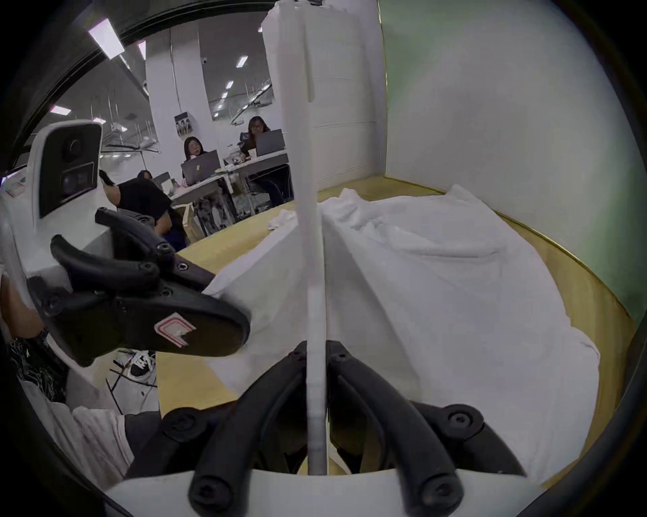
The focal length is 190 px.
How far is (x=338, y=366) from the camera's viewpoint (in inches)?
3.06

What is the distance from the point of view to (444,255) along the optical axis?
256 mm

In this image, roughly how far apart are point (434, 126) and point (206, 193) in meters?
1.570

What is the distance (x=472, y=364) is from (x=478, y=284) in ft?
0.377

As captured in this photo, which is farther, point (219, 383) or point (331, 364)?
point (219, 383)

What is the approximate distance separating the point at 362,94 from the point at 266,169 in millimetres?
1307

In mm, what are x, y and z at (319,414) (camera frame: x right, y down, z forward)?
(-2, 69, 67)

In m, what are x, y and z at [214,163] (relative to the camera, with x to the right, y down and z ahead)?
(-0.852, -0.750, 1.222)

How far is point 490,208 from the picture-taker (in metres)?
0.358

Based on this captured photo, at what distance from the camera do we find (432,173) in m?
0.464

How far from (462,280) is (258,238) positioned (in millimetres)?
377

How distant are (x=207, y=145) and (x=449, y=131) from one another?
11.512 feet

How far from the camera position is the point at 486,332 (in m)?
0.153

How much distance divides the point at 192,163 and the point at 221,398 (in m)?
1.600

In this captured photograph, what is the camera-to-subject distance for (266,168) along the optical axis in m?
1.557

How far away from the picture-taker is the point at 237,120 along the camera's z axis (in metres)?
2.761

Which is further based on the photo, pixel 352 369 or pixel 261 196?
pixel 261 196

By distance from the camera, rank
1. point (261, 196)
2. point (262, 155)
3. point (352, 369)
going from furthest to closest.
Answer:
point (261, 196), point (262, 155), point (352, 369)

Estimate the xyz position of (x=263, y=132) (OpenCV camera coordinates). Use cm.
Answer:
(-64.1, -134.5, 168.0)

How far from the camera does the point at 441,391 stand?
12.4 cm

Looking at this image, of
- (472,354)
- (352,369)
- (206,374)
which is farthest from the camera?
(206,374)

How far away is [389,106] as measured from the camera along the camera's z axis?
46.2cm

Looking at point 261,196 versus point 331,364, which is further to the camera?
point 261,196
